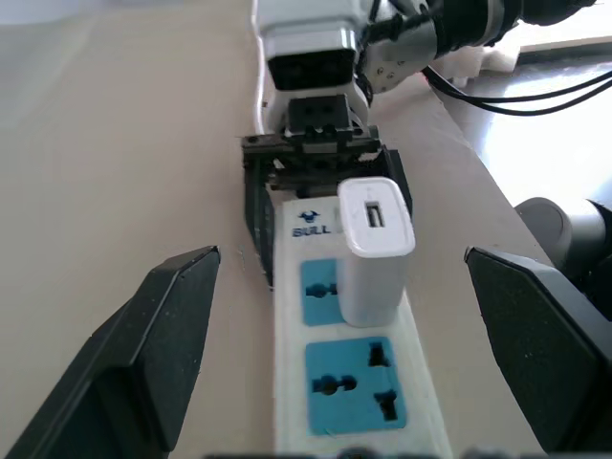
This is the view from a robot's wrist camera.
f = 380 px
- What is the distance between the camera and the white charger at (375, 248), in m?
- approximately 0.13 m
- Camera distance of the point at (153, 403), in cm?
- approximately 6 cm
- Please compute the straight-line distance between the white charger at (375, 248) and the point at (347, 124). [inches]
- approximately 4 in
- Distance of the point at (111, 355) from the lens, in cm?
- approximately 6 cm
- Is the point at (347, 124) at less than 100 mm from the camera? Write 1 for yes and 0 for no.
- 0
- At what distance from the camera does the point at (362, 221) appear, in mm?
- approximately 138 mm
